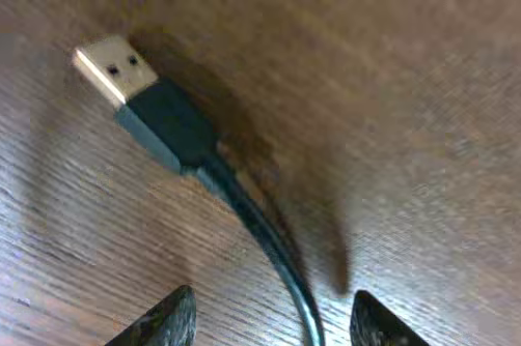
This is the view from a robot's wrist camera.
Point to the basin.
Not found
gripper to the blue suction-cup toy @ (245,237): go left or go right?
Blue suction-cup toy not found
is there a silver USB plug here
Yep
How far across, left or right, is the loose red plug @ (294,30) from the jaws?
Can't see any loose red plug
